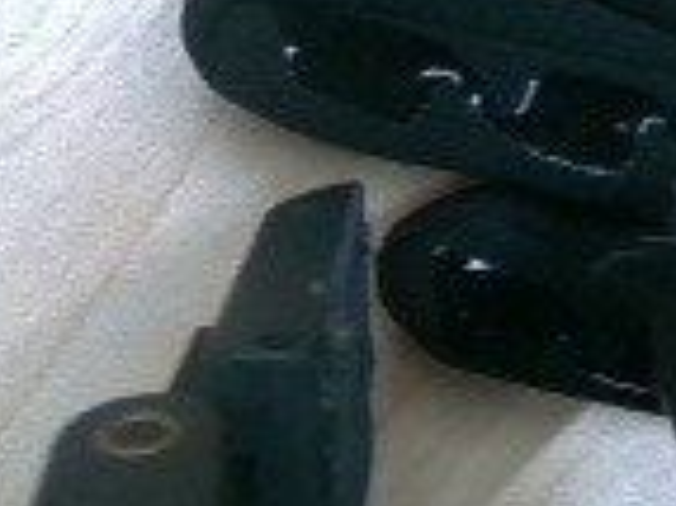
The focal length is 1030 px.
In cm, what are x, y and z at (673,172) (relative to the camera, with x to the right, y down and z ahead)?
(3.4, -0.8, 10.2)

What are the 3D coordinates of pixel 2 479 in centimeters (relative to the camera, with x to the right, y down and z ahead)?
(-3.6, 2.5, 11.4)

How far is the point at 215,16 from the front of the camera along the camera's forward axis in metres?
0.115

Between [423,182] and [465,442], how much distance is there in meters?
0.031

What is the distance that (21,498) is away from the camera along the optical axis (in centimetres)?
11.4

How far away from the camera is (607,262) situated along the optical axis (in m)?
0.100

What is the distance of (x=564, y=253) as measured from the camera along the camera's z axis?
10.2cm

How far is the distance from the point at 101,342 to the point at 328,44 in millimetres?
41

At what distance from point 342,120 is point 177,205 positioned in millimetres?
21

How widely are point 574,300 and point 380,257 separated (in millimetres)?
23

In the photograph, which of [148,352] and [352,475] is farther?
[148,352]

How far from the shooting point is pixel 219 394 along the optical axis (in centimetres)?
7.6

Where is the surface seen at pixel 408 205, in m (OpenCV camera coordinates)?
(0.009, -0.005, 0.120)

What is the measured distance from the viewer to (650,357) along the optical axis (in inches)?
3.87

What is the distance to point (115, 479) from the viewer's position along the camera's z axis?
0.069 metres

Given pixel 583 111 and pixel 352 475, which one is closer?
pixel 352 475

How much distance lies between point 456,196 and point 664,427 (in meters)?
0.037

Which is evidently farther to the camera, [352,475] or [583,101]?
[583,101]

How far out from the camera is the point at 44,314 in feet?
0.382

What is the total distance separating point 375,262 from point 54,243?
0.036 metres

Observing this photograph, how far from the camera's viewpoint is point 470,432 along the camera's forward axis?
11.7cm
